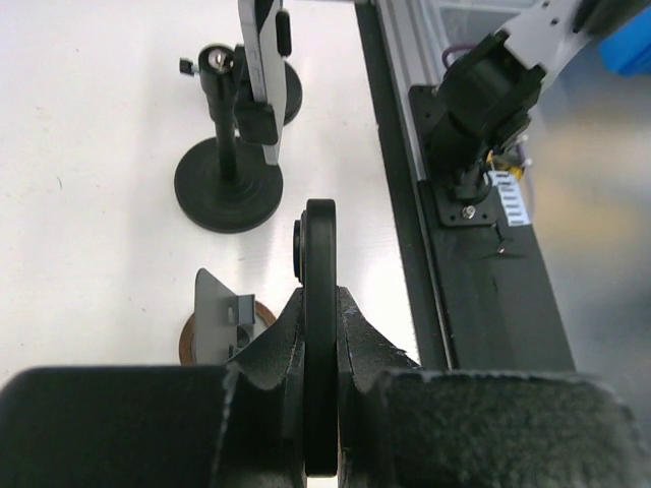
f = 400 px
What distance separates the phone at pixel (321, 253) from the camera? (in inches)
4.0 inches, roughly.
In this picture, how far from the camera is the spot at (407, 332)? (in inches)
15.9 inches, roughly.
What's the camera depth reading for the stand at pixel (226, 316)? (in inches)
Somewhere near 11.6 inches.
Need to know the nearer one: the spot at (391, 22) or the spot at (216, 215).
Pretty sure it's the spot at (216, 215).
The spot at (96, 208): less than 30 inches from camera? Answer yes or no.
Yes.
How far off is the spot at (94, 291) from whoever took this picture? (in inches)
Approximately 14.5 inches.
